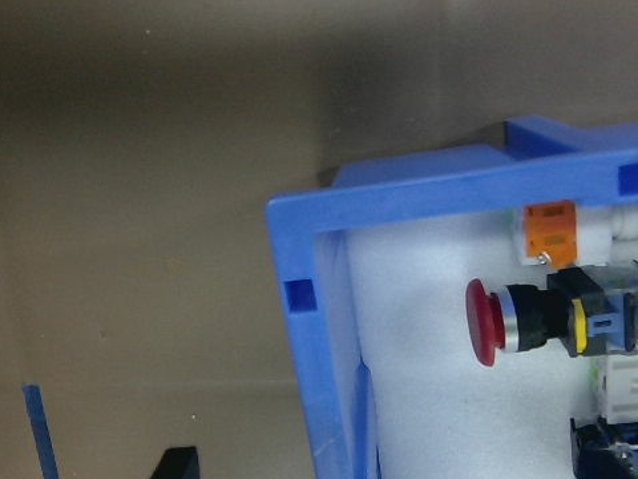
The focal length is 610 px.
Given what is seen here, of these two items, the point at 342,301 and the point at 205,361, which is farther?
the point at 205,361

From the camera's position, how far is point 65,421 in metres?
0.352

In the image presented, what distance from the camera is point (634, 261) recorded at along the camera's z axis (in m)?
0.261

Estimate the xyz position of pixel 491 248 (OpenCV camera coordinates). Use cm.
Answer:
(7.9, 0.4, 28.2)

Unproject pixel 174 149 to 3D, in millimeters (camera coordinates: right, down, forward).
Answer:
(-72, -44, 308)

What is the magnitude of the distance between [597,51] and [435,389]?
175 mm

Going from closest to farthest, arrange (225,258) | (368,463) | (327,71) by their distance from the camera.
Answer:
(368,463), (327,71), (225,258)

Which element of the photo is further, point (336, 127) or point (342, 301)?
point (336, 127)

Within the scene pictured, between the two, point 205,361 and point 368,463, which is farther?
point 205,361

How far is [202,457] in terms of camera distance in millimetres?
350

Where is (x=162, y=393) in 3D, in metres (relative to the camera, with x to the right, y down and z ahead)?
(-0.088, 0.086, 0.342)

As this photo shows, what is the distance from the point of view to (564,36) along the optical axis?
28.1 cm

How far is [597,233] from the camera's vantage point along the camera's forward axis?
24.3 cm

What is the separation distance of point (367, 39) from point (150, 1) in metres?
0.102

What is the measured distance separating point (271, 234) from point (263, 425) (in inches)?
7.89

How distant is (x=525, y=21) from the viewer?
0.281 m

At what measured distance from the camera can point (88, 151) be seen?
0.312m

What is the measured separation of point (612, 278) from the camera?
0.253 meters

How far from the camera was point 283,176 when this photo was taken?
30.7 cm

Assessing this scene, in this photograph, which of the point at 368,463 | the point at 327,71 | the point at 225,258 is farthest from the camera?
the point at 225,258

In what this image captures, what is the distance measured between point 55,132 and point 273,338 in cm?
15.2

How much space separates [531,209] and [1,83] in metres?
0.256

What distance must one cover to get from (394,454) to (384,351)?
57mm
